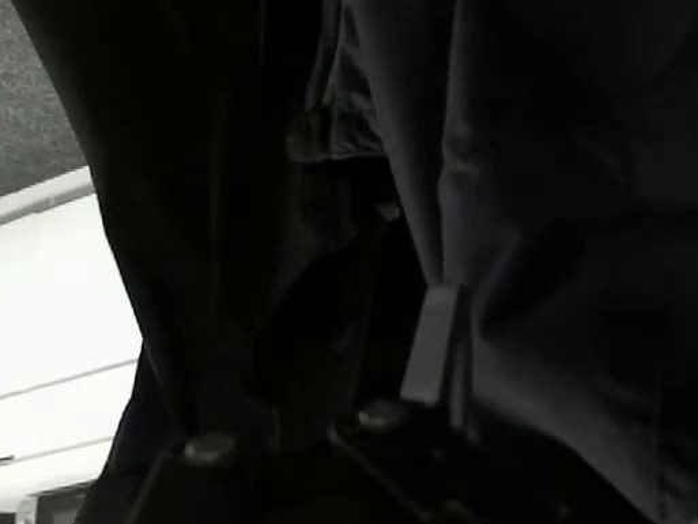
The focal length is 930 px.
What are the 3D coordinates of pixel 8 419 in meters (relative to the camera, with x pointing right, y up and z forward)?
(-0.933, -0.440, 2.929)

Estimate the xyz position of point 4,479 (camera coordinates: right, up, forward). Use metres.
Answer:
(-0.944, -0.610, 2.945)

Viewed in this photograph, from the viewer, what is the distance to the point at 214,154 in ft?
1.597

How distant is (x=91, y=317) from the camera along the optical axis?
2868 millimetres

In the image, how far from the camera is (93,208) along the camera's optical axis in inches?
118.72

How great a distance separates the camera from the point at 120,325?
2.794 meters

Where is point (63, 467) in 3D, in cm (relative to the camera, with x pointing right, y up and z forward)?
(-76.6, -56.5, 285.2)

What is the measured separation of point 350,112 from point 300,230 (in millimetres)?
62

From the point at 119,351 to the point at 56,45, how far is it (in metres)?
2.308

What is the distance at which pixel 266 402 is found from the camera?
45.8cm

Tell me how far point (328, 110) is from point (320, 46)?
0.191 ft

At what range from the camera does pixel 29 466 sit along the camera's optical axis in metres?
2.858

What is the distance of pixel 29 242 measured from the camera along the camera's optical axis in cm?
312.9

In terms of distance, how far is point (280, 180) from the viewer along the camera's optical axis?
0.471m

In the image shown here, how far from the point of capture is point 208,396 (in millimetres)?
465
